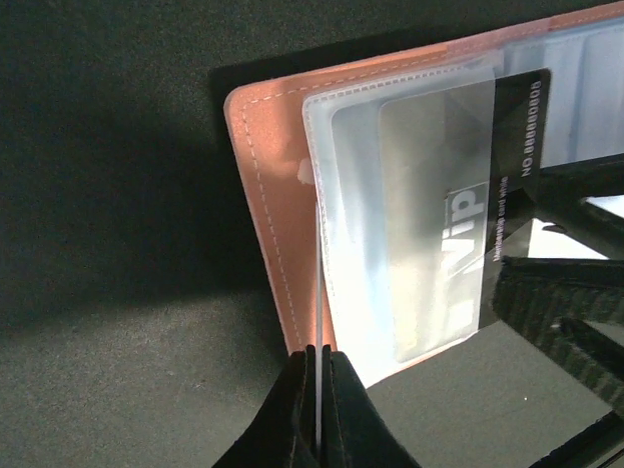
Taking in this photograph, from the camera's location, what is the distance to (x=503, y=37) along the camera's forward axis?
0.108 m

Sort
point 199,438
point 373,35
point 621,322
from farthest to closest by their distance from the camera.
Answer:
point 199,438
point 373,35
point 621,322

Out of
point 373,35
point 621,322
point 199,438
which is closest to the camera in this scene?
point 621,322

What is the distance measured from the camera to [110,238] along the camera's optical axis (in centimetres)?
9.3

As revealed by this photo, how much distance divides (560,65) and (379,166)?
0.224 ft

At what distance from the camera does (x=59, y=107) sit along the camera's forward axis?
0.261ft

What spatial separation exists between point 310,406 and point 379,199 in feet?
0.175

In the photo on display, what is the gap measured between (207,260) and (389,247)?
49mm

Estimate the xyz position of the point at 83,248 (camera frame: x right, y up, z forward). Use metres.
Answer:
(-0.053, -0.003, 0.091)

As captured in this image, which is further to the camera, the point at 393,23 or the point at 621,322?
the point at 393,23

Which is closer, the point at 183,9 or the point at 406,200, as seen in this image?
the point at 183,9

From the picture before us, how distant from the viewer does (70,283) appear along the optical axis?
0.093 meters

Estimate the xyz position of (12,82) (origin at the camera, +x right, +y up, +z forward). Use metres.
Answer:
(-0.058, 0.029, 0.075)

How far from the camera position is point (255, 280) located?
112 mm

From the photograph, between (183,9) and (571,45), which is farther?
(571,45)

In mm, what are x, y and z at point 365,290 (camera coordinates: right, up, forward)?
(15, -16, 113)

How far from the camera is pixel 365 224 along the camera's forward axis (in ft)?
0.339

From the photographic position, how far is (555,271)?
8.5cm

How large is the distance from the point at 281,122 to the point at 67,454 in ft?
0.354

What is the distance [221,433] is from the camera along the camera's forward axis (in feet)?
0.417

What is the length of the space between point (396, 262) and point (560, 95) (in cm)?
7.3

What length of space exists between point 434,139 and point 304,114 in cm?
3.5

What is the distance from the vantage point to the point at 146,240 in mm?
96
